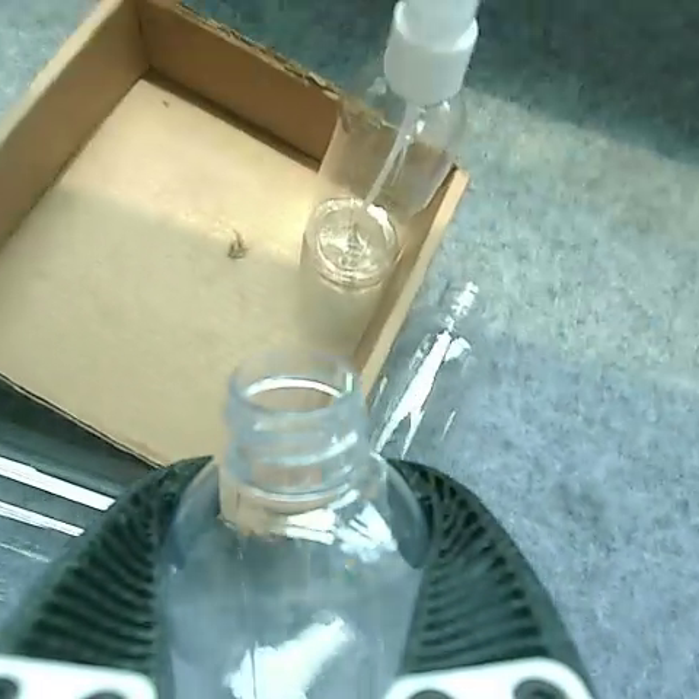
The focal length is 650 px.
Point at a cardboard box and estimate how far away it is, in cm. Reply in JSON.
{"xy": [74, 262], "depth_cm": 25.9}
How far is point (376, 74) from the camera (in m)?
0.199
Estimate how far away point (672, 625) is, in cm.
25.9
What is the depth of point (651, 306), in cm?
30.1
